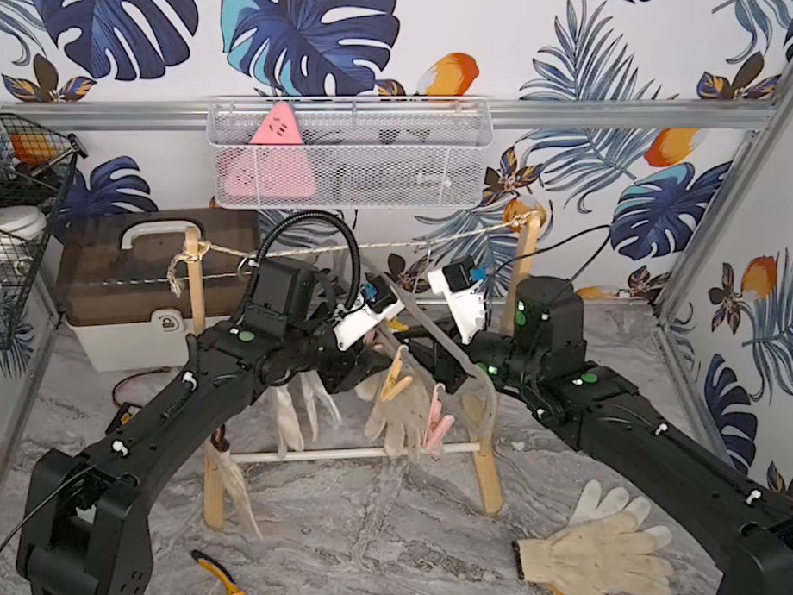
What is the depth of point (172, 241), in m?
1.039
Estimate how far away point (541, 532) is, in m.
0.946
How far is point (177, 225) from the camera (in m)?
1.054
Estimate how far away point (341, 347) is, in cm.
76.2
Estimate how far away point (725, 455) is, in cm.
108.6
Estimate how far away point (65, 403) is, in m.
1.093
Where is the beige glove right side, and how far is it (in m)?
(598, 561), 0.904 m
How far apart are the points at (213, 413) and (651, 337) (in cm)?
94.7
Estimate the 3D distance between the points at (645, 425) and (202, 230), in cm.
73.5
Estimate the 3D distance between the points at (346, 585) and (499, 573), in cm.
21.8
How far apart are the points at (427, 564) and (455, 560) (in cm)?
4.2
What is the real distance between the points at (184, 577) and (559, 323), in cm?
60.7
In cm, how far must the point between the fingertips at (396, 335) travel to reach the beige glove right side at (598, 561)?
43.9
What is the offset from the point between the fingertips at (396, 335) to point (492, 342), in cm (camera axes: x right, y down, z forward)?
9.9, 1.3, -8.7
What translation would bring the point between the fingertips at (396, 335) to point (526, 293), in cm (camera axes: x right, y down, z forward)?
11.6, -3.4, -15.1
